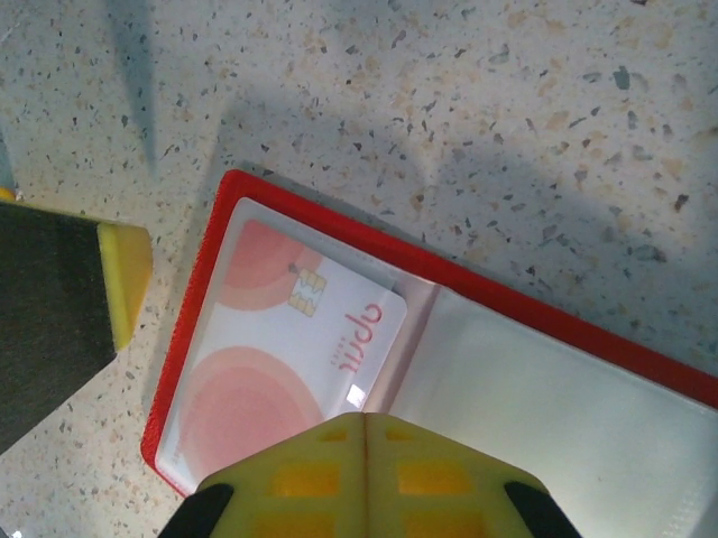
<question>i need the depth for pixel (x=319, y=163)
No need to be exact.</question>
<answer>~13 cm</answer>
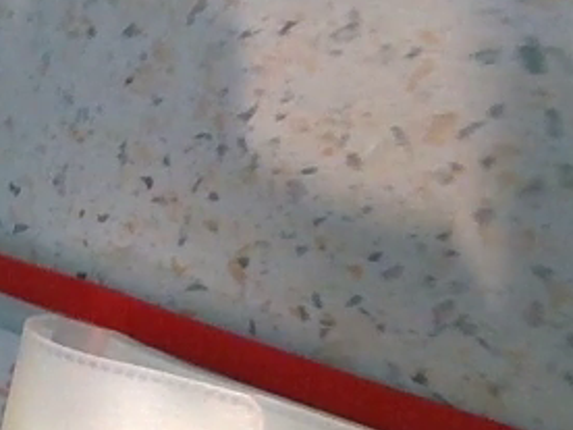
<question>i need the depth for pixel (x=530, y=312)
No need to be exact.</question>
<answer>~11 cm</answer>
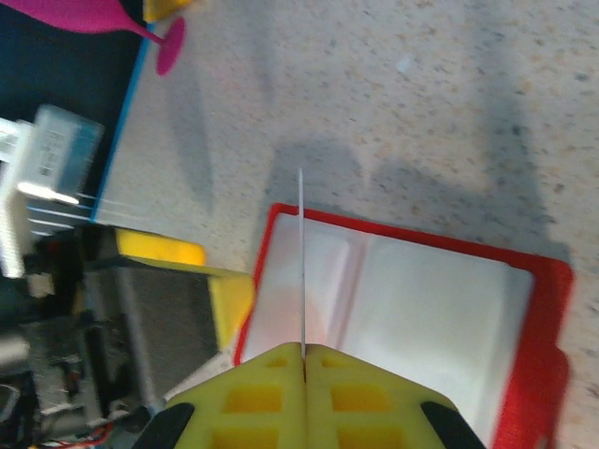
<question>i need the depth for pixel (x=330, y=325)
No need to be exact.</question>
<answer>~18 cm</answer>
